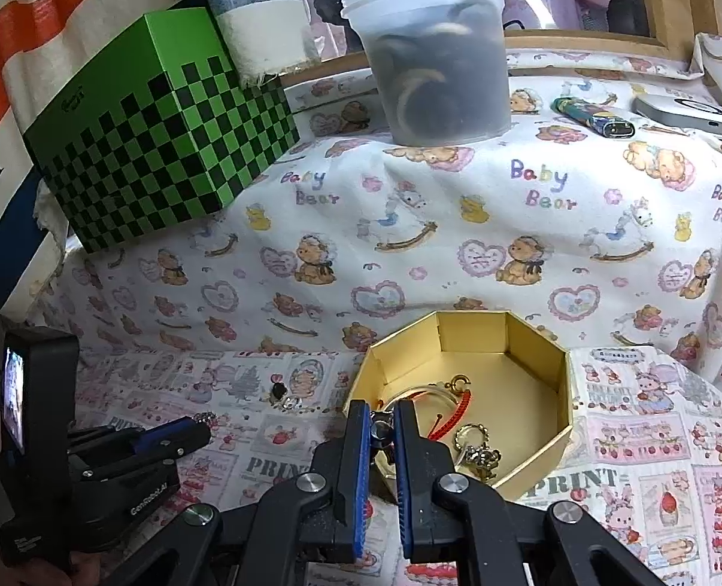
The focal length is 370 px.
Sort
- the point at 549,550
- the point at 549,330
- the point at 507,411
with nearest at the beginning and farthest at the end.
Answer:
the point at 549,550
the point at 507,411
the point at 549,330

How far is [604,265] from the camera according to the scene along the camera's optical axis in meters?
0.18

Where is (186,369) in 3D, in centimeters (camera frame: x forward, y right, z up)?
(31.4, -16.6, -7.0)

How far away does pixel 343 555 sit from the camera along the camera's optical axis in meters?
0.06

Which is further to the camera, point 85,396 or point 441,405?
point 85,396

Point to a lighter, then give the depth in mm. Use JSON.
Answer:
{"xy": [596, 116], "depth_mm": 165}

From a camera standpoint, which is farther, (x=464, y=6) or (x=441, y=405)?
(x=441, y=405)

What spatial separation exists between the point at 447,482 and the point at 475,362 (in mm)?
174

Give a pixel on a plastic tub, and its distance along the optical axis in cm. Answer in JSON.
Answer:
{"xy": [437, 57], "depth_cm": 16.0}

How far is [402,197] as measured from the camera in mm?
200

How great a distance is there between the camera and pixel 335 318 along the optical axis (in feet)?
0.88

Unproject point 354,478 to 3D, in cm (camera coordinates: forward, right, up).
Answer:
(7.9, -0.2, -4.3)

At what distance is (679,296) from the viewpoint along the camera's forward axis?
0.18 m

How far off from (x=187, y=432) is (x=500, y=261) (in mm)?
239

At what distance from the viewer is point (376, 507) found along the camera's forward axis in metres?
0.18

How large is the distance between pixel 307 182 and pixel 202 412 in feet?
0.65

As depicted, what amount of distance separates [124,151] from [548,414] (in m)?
0.31

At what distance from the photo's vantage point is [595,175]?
15.3 cm

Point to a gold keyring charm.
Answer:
(479,451)

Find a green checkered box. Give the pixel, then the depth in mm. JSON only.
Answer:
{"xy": [160, 134], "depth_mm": 176}

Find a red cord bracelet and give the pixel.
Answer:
(453, 409)

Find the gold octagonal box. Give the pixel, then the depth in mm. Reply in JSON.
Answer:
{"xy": [537, 433], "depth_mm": 183}

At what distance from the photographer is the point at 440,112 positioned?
0.18m
